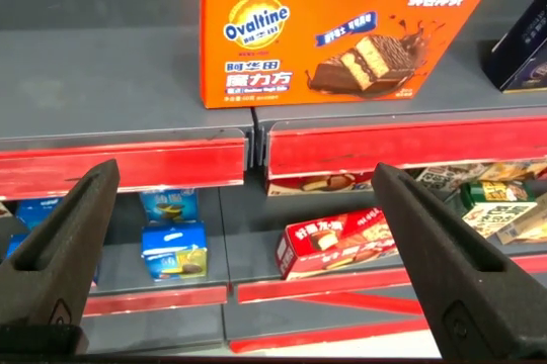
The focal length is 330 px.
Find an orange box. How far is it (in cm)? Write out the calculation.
Location: (294, 51)
Edge pixels: (201, 54), (442, 54)
Span in pixels = 442 - 201 = 241 px
Physical span ≈ 17.7 cm
Depth = focal length · physical span / span in pixels = 330 · 17.7 / 241 = 24.2 cm
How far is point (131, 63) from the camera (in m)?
0.300
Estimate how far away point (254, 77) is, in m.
0.245
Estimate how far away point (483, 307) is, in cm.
7.1
